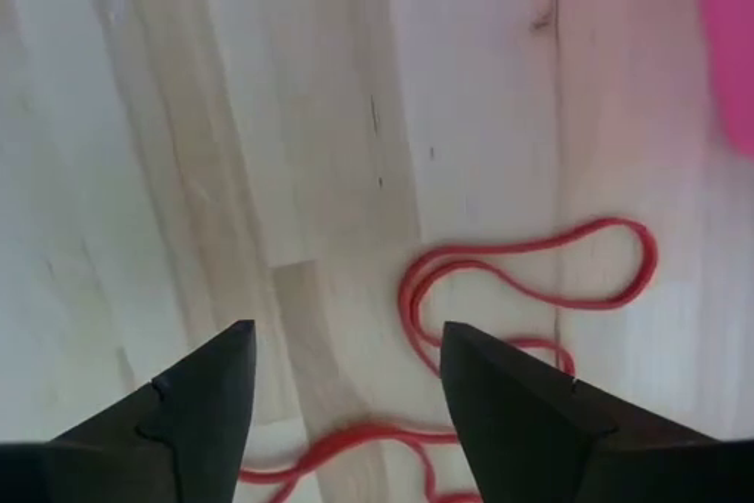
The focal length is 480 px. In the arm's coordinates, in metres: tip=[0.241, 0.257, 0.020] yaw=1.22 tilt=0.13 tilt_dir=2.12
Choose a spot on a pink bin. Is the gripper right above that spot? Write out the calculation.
Pink bin: pixel (736, 31)
Where the gripper would land: (342, 307)
Offset right in the image ~ 0.111 m
Offset up in the image ~ 0.076 m
Image right, in the arm's axes = (cos(yaw), sin(yaw)) = (cos(1.22), sin(1.22)) = (0.344, 0.939)
Image up, in the arm's axes = (-sin(yaw), cos(yaw)) = (-0.939, 0.344)
Move = offset right * image right + offset up * image up = 0.111 * (0.344, 0.939) + 0.076 * (-0.939, 0.344) = (-0.033, 0.130) m
New position = tip + move = (0.241, 0.257) + (-0.033, 0.130) = (0.208, 0.387) m
Distance to move = sqrt((-0.033)**2 + 0.130**2) = 0.134 m
Lined up (within 0.02 m)? 0.134 >= 0.02, so no
